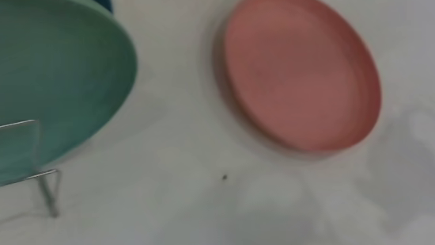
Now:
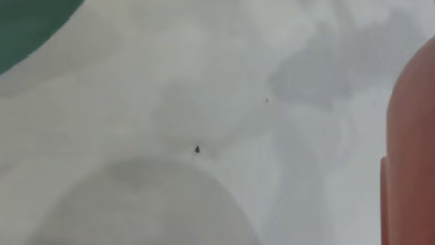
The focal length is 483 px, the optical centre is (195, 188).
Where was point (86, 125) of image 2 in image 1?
[150, 166]
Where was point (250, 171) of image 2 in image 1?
[268, 196]
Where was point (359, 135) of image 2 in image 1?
[367, 170]
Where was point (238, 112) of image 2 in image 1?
[259, 154]
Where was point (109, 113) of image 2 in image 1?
[165, 158]
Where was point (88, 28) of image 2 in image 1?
[152, 106]
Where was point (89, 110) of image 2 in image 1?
[152, 156]
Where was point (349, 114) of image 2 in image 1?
[357, 154]
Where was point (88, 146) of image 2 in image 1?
[151, 178]
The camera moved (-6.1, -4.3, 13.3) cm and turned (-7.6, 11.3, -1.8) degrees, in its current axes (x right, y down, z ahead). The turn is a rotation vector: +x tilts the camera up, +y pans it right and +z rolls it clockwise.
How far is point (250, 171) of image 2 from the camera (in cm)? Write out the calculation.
Same point in image 1: (268, 196)
Lens distortion: small
With the camera's turn undone = (268, 196) rotated by (7.6, -11.3, 1.8) degrees = (173, 133)
Disparity in x = 173 − 250 = -77 px
Pixels from centre = 173 − 195 = -22 px
Depth = (focal length × move right − pixels from centre × move ahead) / disparity = (483 × (-6.1) − (-22) × 13.3) / (-77) = (-2946.3 − (-292.6)) / (-77) = -2653.7 / (-77) = 34.5 cm
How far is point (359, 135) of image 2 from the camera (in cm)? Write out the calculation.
Same point in image 1: (367, 170)
Lens distortion: small
With the camera's turn undone = (367, 170) rotated by (7.6, -11.3, 1.8) degrees = (268, 111)
Disparity in x = 268 − 359 = -91 px
Pixels from centre = 268 − 195 = 73 px
Depth = (focal length × move right − pixels from centre × move ahead) / disparity = (483 × (-6.1) − 73 × 13.3) / (-91) = (-2946.3 − 970.9) / (-91) = -3917.2 / (-91) = 43.0 cm
